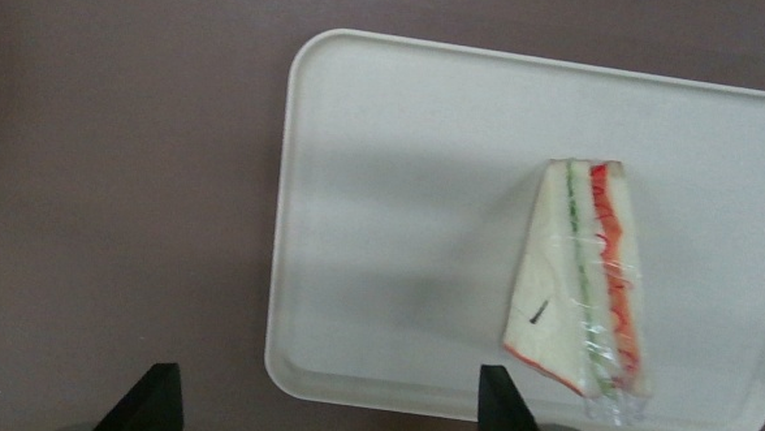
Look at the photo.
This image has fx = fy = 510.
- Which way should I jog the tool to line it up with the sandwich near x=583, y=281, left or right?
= right
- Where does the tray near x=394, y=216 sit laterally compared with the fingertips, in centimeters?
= right 3
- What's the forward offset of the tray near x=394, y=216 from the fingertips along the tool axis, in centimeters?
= 19
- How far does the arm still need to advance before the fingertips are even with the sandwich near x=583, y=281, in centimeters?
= 12
